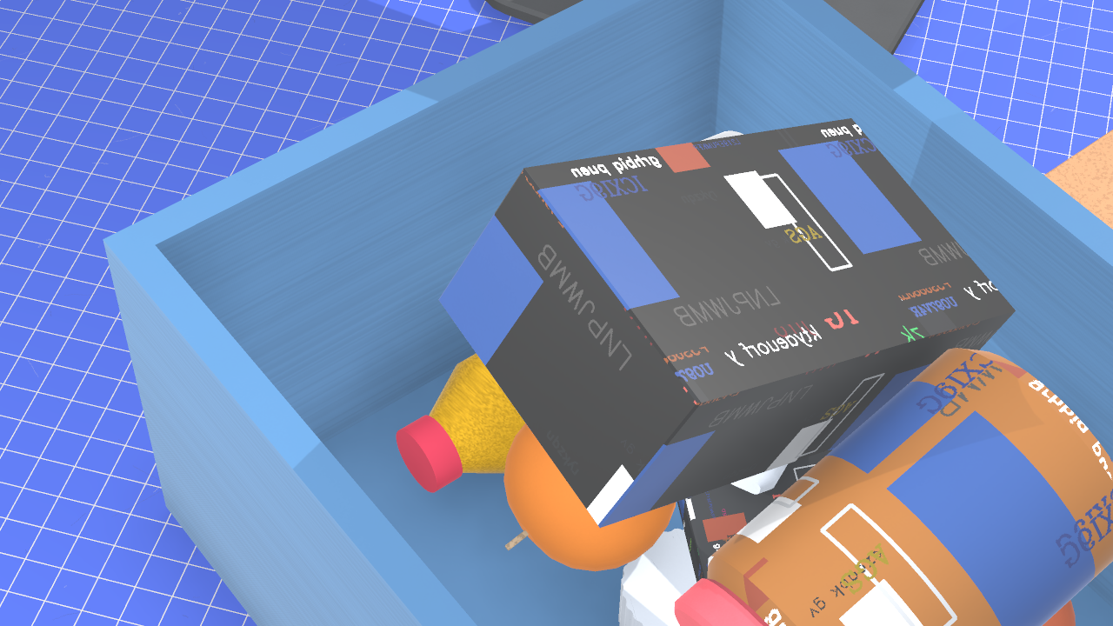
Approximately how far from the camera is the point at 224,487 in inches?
29.51

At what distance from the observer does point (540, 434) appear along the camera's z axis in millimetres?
638

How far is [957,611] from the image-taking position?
0.619 m

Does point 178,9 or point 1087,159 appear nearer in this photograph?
point 1087,159

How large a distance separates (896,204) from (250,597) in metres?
0.301

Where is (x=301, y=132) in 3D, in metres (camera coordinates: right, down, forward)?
(-0.128, -0.091, 1.003)

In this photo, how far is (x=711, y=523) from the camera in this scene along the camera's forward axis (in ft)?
2.375

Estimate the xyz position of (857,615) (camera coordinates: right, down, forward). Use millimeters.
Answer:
(93, 93, 613)

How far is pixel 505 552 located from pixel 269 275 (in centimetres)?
15.9

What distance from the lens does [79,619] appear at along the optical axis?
819 millimetres

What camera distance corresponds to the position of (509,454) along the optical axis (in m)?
0.788

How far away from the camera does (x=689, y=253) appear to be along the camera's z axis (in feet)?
2.086

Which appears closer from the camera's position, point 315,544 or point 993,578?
point 993,578

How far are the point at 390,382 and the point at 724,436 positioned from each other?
0.279 meters

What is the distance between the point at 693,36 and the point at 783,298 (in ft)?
0.782

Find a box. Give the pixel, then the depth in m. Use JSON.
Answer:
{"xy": [712, 307], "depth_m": 0.622}

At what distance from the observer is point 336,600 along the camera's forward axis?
69.2cm
